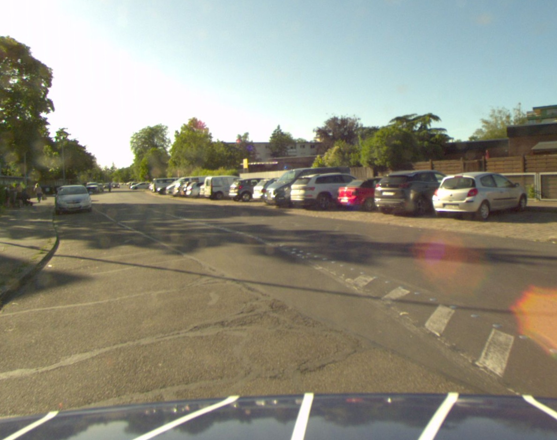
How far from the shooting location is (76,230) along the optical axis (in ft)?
51.1

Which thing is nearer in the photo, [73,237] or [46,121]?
[73,237]

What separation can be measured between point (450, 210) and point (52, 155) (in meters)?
73.7

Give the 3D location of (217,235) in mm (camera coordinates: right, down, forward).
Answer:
(-1688, 396, 12594)

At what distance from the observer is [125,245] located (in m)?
11.5

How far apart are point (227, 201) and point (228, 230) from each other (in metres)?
16.7

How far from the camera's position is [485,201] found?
12988 millimetres

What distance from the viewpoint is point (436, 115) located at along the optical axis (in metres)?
30.2

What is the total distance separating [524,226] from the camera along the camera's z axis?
1186cm

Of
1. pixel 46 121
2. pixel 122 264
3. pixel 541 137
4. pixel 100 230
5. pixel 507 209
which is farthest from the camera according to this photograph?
pixel 46 121

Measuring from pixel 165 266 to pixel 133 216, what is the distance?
40.5ft

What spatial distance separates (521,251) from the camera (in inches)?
334

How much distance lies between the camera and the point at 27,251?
1121 centimetres

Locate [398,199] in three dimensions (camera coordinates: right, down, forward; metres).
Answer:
(4.32, -0.77, 14.88)

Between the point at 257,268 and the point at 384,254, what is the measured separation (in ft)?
8.28

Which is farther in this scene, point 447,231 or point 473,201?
point 473,201

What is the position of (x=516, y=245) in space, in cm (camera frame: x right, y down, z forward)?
(535, 55, 922)

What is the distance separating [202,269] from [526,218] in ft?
34.2

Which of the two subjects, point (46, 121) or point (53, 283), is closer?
point (53, 283)

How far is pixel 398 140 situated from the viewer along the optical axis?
2425 cm

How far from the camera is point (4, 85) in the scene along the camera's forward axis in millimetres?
30728

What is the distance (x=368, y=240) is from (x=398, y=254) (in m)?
2.06

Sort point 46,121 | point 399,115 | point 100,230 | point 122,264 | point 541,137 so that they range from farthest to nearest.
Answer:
point 46,121
point 399,115
point 541,137
point 100,230
point 122,264
